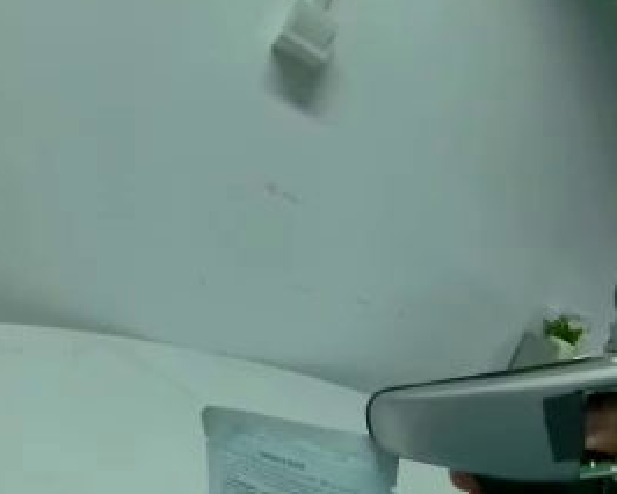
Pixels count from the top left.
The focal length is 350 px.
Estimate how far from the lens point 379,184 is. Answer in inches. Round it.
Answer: Looks like 27in.
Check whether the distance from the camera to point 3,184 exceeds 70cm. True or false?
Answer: False.
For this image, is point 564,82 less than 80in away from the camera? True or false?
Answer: True.
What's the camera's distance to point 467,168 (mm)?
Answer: Close to 788mm.
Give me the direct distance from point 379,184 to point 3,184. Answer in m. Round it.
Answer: Estimated: 0.64m.
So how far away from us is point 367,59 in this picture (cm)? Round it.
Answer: 64cm or so.
